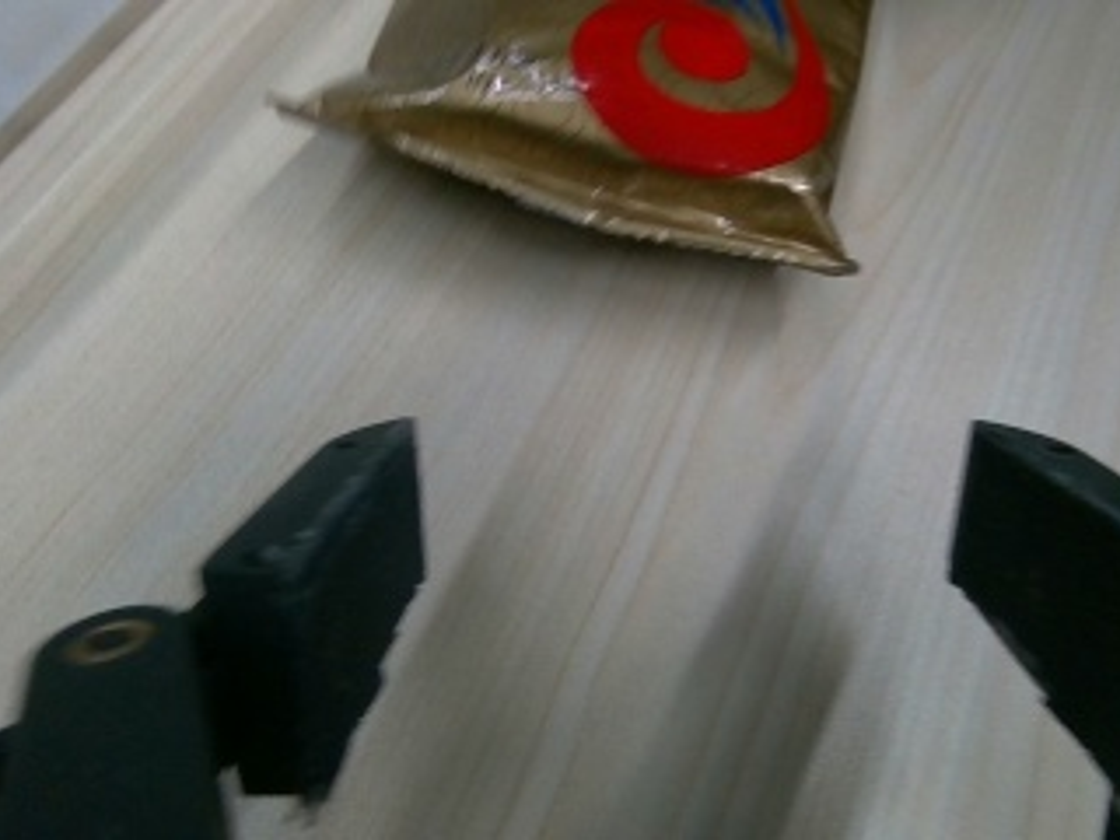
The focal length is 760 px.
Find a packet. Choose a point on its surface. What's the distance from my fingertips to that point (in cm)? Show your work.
Where the fingertips would meet: at (692, 463), depth ≈ 11.2 cm
Packet: at (645, 113), depth ≈ 12.0 cm
Forward = object depth − fingertip depth = 12.0 − 11.2 = 0.8 cm
Right of the fingertips ≈ -0.7 cm
Down from the fingertips ≈ -5.5 cm
Distance = √(forward² + right² + down²) = √(0.8² + (-0.7)² + (-5.5)²) = 5.6 cm
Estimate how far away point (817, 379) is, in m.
0.138
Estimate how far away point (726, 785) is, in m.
0.113
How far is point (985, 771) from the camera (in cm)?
11.8
